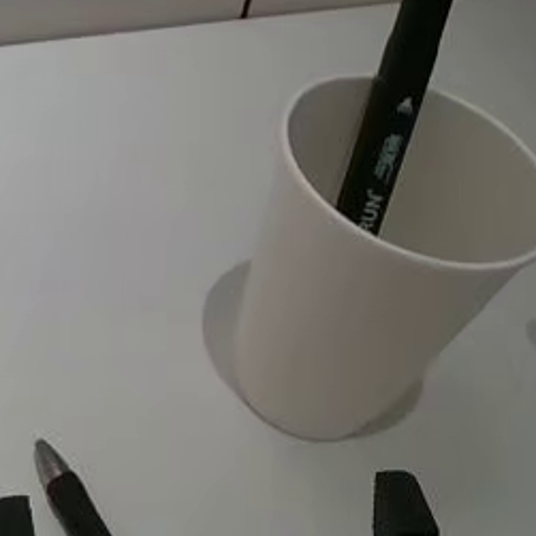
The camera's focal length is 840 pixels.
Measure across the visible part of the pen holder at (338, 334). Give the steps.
Real size ≈ 12.3 cm
Opposite edges: (233, 365), (483, 111)
Size in pixels = √((483 - 233)² + (365 - 111)²) = 356 px
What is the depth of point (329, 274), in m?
0.238
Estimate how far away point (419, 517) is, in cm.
16.6
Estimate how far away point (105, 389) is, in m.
0.301
